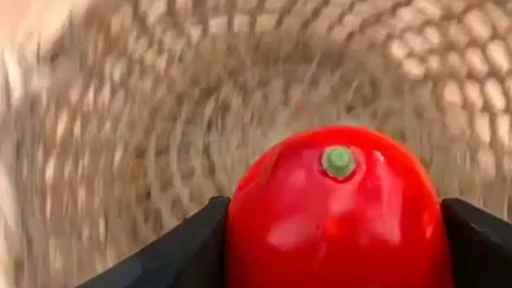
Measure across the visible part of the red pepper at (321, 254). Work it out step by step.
True size ≈ 4.5 cm
Opposite edges: (227, 254), (448, 254)
Size in pixels = 448 - 227 = 221 px
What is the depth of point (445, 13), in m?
0.295
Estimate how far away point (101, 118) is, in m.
0.319
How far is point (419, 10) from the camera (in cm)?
30.9
